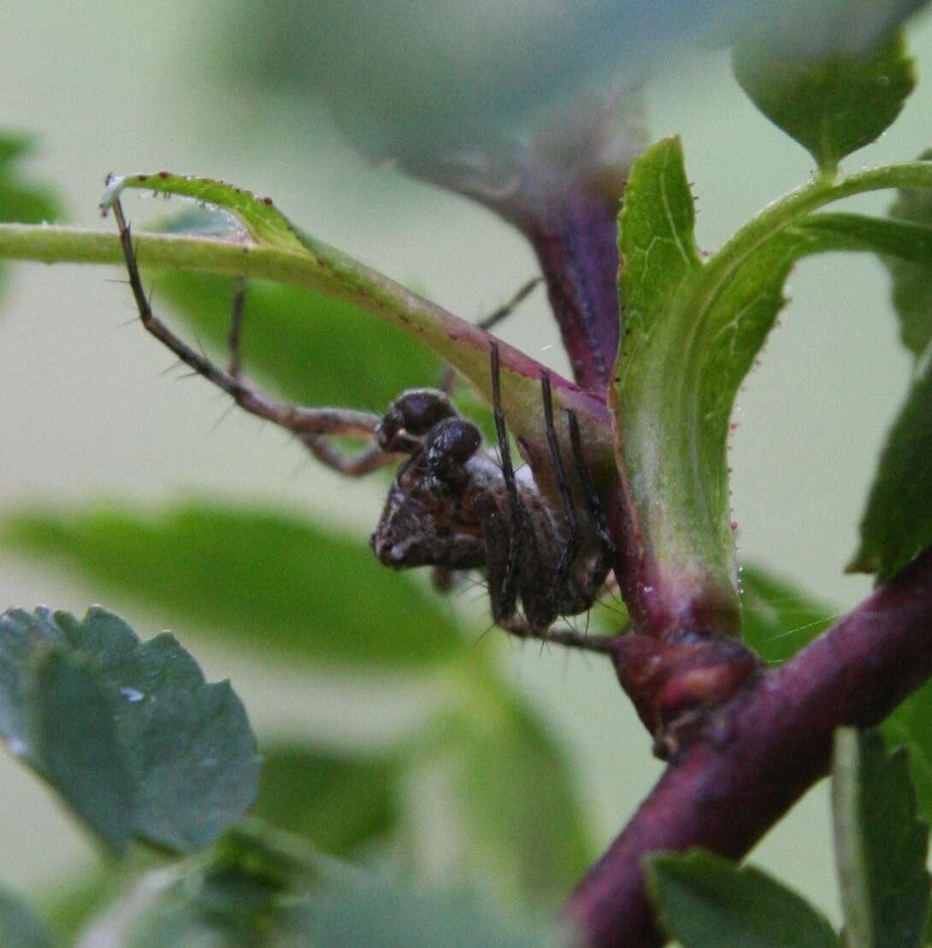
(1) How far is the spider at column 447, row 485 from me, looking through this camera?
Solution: 1.5 inches.
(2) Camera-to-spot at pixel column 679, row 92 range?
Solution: 0.8 inches.
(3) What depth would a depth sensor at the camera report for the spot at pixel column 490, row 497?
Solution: 1.5 inches.
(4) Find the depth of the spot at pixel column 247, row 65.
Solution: 0.8 inches.
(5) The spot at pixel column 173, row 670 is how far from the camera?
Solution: 1.1 inches.
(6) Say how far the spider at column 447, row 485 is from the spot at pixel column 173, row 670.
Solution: 0.4 inches.
